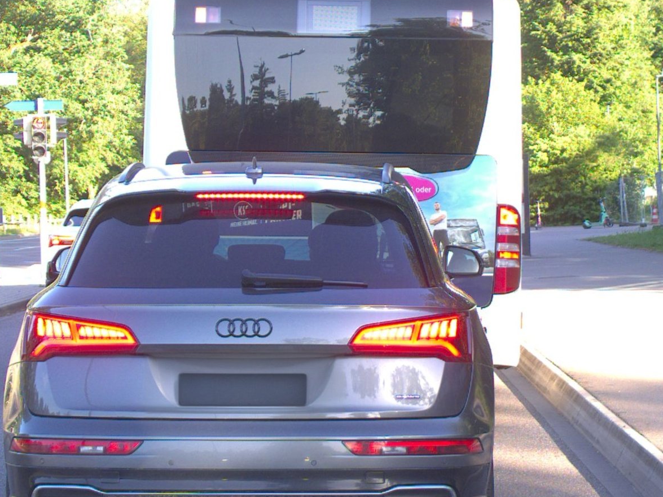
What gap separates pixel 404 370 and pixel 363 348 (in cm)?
18

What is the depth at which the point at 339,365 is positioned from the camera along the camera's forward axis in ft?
22.4

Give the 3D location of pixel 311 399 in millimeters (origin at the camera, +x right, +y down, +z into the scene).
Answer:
(-70, 527, 6824)

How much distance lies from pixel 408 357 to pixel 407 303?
0.64 feet

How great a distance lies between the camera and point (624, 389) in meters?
13.4

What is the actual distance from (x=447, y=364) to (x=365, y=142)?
5656mm

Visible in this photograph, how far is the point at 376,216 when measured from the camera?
7267mm

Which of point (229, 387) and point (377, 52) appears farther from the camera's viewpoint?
point (377, 52)

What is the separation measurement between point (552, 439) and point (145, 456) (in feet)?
18.7

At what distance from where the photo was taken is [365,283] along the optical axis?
276 inches

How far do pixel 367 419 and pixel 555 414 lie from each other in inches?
272

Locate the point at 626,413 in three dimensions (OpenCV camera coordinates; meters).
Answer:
(1.83, 1.02, 12.01)

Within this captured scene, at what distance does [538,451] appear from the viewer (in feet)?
37.8

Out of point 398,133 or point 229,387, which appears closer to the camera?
point 229,387

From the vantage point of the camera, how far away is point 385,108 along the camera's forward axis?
12604 millimetres

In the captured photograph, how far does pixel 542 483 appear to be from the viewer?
10331 mm

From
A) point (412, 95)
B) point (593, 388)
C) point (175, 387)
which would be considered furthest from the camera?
point (593, 388)

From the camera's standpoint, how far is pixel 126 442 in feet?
22.4

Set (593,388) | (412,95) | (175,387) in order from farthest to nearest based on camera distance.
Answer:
(593,388) > (412,95) > (175,387)

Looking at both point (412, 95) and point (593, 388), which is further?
point (593, 388)

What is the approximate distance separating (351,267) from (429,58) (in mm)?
5797

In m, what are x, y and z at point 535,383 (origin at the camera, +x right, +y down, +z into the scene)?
(1.67, 1.10, 15.78)

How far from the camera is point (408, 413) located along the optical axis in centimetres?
683
